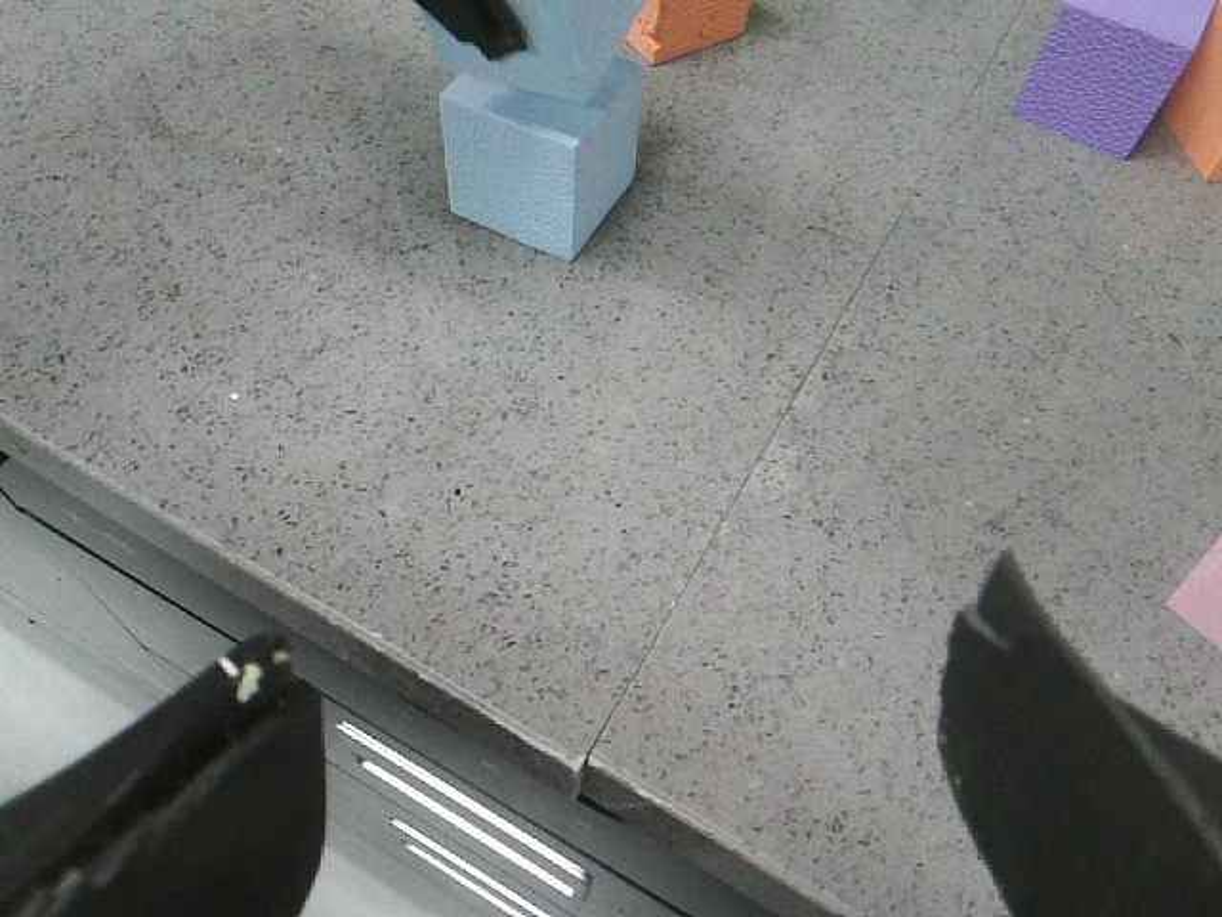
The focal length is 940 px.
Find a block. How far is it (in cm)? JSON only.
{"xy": [541, 167], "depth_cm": 36.3}
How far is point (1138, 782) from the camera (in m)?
0.077
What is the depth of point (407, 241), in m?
0.397
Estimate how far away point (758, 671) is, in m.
0.301
